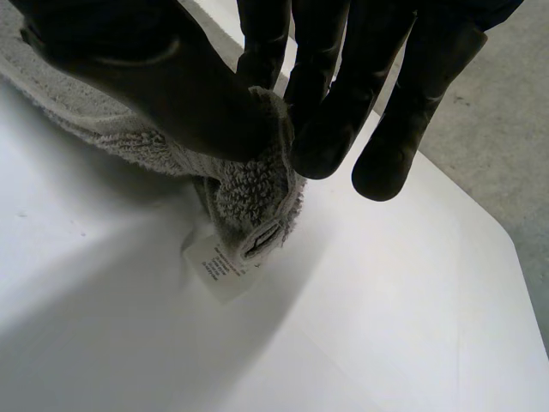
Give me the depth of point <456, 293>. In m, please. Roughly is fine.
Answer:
0.31 m
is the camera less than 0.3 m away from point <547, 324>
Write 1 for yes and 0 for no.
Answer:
0
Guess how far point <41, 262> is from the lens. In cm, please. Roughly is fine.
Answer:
14 cm
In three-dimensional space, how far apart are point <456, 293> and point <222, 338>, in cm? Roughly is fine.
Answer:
25 cm
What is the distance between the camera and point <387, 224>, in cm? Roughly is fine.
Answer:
33 cm
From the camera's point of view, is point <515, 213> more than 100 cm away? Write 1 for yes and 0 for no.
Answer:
0
